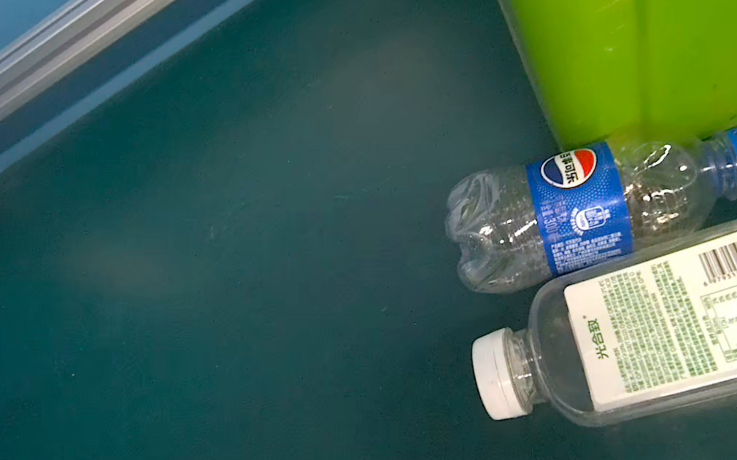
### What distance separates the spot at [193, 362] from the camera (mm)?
366 millimetres

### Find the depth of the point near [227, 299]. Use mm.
372 millimetres

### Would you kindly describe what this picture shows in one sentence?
Two clear plastic bottles, one with a blue label and one with a white label and white cap, lie on a dark green surface near a bright green object, with a metallic rail in the upper left corner.

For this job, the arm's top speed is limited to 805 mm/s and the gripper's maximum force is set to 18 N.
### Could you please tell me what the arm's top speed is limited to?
The arm's top speed is limited to 805 mm/s.

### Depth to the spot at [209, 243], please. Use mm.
400 millimetres

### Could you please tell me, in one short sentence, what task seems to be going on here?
It looks as though empty plastic bottles may be about to be picked up or sorted.

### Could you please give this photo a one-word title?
Bottles

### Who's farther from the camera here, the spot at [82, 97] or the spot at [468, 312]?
the spot at [82, 97]

